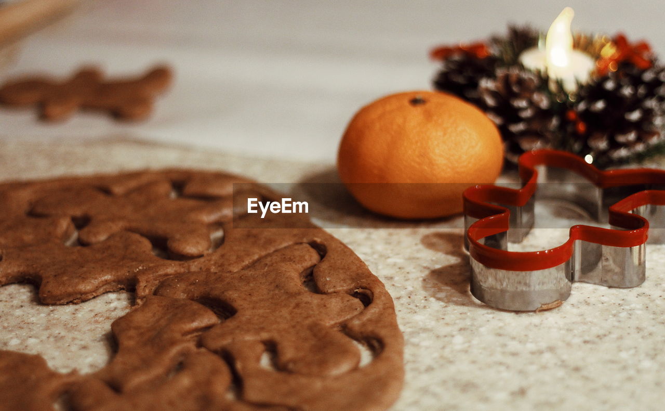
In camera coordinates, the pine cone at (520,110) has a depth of 450 mm.
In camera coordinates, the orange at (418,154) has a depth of 403 mm.
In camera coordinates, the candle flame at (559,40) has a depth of 467 mm.
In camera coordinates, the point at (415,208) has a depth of 416 mm.
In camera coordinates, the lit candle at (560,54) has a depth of 466 mm.
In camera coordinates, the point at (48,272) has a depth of 377 mm.
